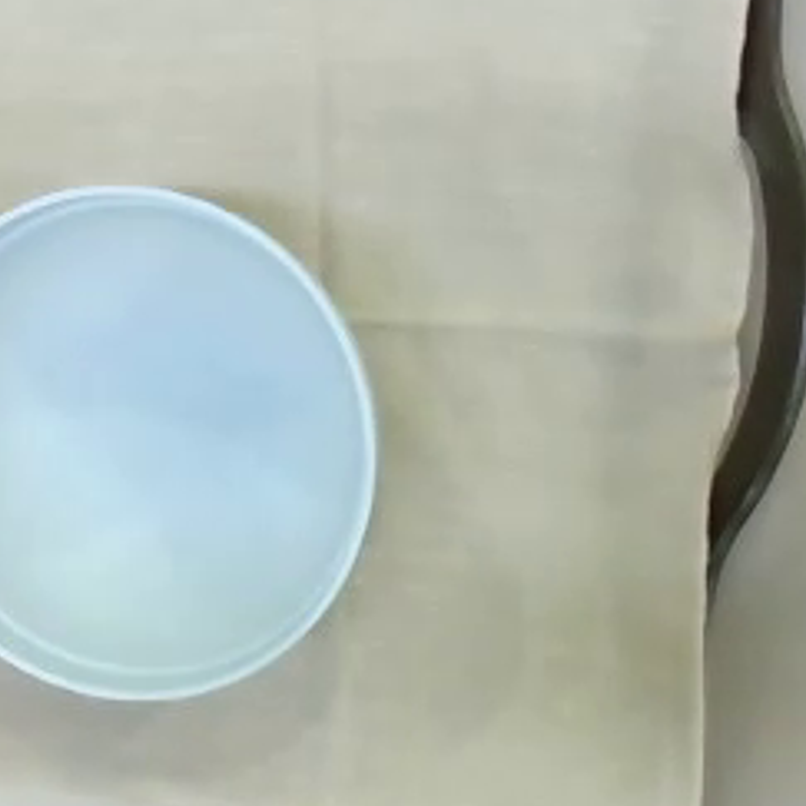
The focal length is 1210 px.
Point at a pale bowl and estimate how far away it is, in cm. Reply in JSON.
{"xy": [127, 439], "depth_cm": 29.6}
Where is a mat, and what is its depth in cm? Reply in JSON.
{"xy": [270, 4], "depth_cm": 27.4}
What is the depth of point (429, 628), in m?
0.304
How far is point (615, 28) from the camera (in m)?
0.260
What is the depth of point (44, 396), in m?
0.291
